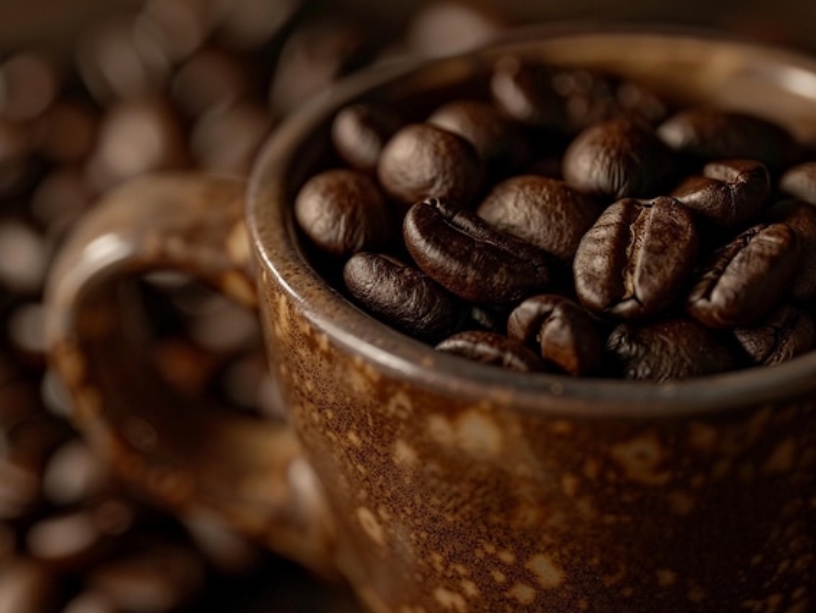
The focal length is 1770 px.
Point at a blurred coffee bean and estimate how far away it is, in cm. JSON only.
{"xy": [728, 137], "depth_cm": 14.6}
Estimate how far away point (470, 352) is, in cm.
12.7
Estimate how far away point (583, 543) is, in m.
0.128
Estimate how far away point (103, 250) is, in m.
0.155
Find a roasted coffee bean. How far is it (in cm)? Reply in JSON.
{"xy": [472, 254], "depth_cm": 13.2}
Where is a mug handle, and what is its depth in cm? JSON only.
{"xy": [136, 391], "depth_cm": 16.8}
